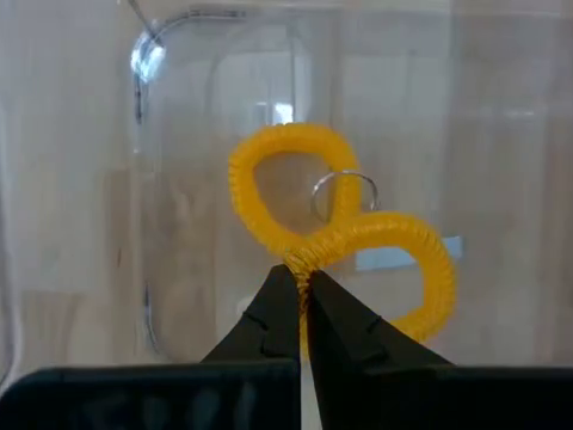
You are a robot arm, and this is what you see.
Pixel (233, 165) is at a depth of 141mm.
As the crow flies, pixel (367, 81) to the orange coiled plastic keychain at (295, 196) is 55mm.
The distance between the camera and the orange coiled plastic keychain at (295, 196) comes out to 156mm.
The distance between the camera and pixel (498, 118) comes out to 168mm.
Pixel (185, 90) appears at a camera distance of 150mm.
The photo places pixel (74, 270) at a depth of 150mm.
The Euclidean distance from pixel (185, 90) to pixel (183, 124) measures 13mm.
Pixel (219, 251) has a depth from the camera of 157mm.
